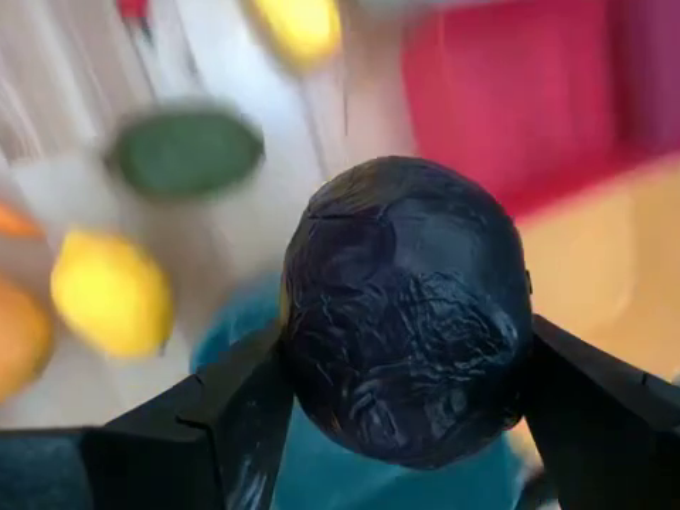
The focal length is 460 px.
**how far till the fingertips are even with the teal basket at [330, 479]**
15.3 centimeters

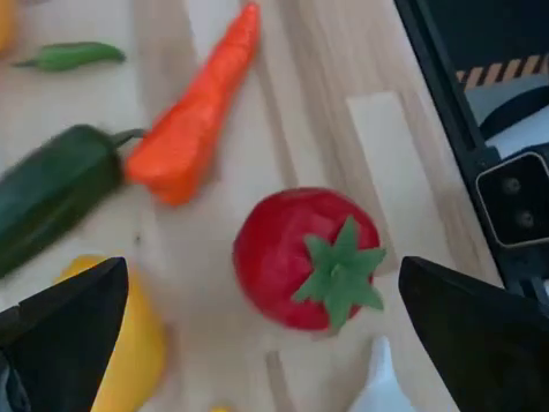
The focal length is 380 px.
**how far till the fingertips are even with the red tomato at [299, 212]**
5.0 centimeters

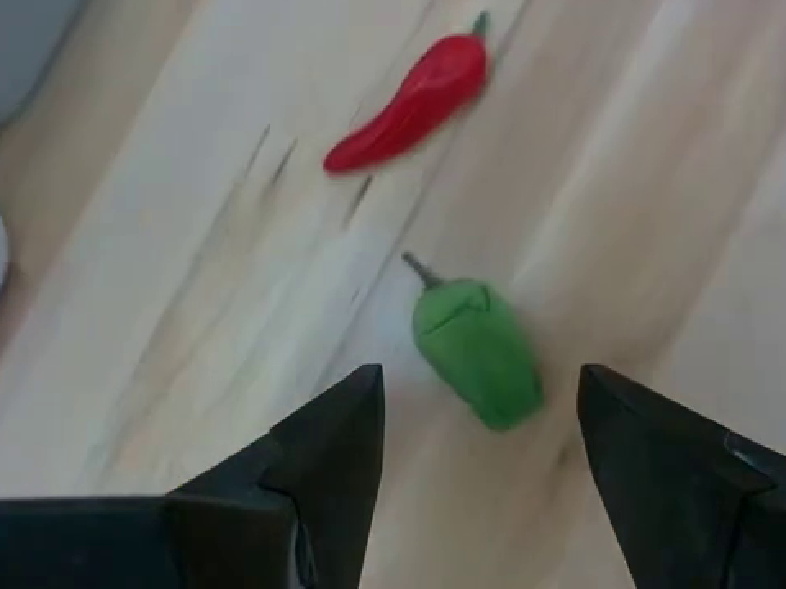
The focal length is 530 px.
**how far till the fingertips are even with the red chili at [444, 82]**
5.7 centimeters

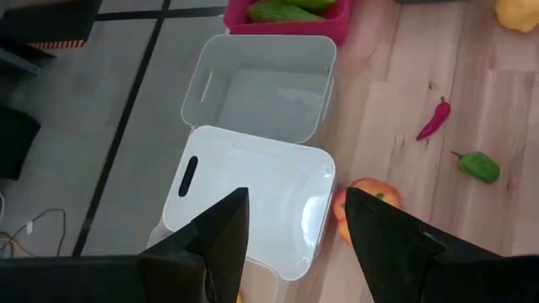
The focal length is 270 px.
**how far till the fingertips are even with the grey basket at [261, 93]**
34.2 centimeters

